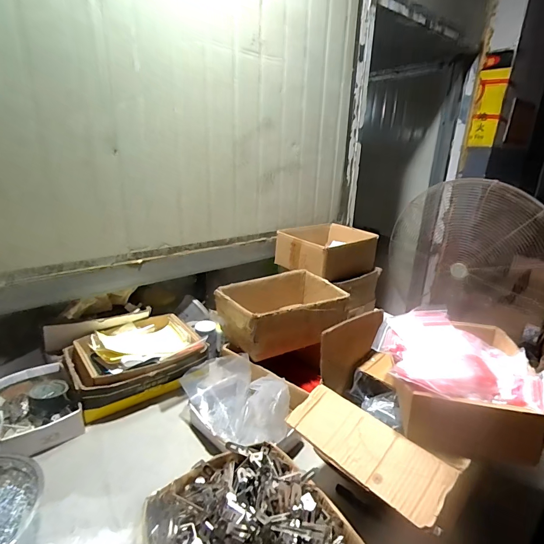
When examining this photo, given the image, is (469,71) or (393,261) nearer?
(469,71)

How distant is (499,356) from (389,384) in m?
0.221

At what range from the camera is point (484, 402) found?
1.859 ft

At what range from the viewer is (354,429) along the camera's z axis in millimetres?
651

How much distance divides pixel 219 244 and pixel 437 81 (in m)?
1.941

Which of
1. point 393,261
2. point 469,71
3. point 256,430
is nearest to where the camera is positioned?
point 256,430

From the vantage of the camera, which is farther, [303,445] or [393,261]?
[393,261]

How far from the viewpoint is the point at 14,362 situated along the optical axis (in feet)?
2.908

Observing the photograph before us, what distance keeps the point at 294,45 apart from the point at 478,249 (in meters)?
1.095

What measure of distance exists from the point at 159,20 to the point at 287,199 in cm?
66.0

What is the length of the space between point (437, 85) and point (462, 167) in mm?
580

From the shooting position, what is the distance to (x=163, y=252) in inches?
41.35

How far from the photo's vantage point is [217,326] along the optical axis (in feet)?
3.590

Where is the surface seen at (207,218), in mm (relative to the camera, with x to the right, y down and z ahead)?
(-212, -175, 1138)

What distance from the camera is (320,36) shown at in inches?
48.05

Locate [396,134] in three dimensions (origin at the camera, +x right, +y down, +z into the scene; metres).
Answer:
(0.890, -0.983, 2.488)

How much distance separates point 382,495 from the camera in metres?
0.549

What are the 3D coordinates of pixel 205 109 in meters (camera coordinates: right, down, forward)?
(-0.193, -0.474, 1.019)

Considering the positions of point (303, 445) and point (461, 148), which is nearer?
point (303, 445)

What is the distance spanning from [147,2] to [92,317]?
851 mm

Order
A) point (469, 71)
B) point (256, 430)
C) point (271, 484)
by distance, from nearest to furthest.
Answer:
point (271, 484) → point (256, 430) → point (469, 71)

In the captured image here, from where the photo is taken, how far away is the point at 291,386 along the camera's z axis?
0.806 m

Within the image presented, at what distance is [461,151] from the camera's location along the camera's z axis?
82.08 inches
